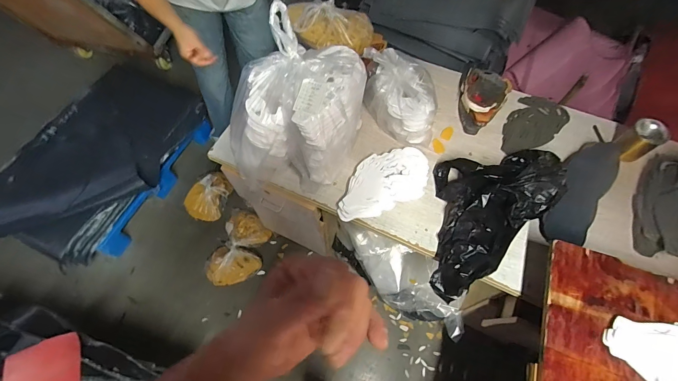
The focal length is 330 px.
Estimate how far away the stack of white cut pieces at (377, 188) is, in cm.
83.0
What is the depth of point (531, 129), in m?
0.93
